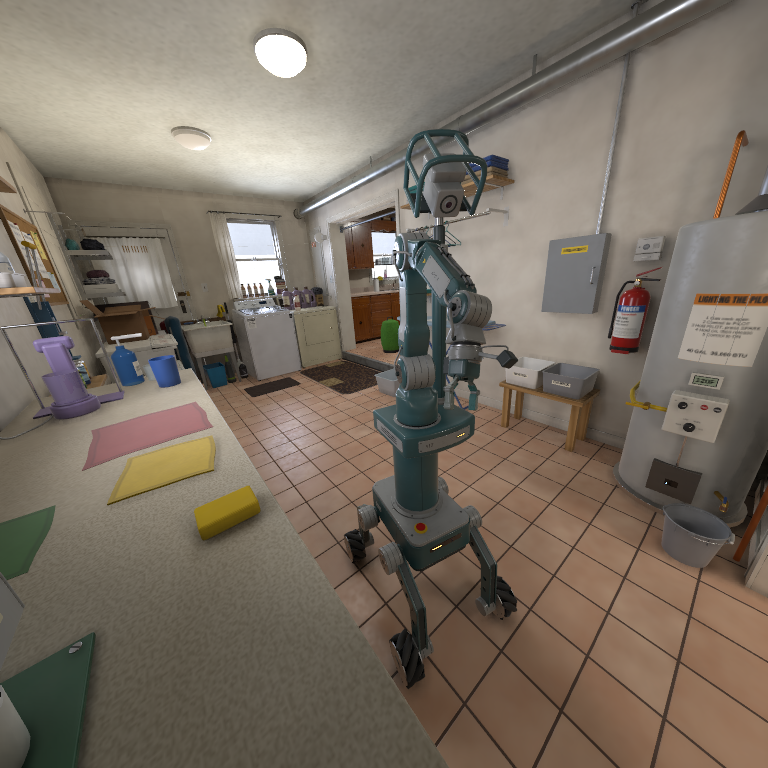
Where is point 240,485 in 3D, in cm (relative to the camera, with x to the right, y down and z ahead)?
(-31.6, 22.4, 63.6)

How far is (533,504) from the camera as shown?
5.577 ft

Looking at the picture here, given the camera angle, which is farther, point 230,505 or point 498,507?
point 498,507

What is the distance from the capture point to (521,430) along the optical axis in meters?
2.484

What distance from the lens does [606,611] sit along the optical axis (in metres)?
1.155

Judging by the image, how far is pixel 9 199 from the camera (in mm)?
1861

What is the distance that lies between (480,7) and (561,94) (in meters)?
0.776

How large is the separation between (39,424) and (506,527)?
206.2 cm

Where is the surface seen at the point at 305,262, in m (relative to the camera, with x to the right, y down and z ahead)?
(-1.382, -2.139, 5.083)

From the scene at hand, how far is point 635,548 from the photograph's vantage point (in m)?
1.398

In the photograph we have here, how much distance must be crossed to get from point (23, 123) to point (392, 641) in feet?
13.590

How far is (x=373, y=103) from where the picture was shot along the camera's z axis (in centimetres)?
223.9

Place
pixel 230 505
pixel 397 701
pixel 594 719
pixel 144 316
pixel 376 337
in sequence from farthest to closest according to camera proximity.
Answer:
pixel 376 337, pixel 144 316, pixel 594 719, pixel 230 505, pixel 397 701

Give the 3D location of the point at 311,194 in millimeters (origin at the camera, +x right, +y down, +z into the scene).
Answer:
(-1112, -2907, 4429)

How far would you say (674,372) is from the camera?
55.80 inches

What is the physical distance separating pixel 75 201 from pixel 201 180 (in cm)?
137.5

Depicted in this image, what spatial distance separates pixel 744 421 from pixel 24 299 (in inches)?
142.78

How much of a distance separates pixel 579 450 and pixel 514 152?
2303 mm

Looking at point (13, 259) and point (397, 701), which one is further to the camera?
point (13, 259)

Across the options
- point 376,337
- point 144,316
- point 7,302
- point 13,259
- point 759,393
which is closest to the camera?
point 759,393

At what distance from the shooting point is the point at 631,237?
5.931 ft

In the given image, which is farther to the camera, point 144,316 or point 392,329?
point 392,329

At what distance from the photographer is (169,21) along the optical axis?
1444 mm
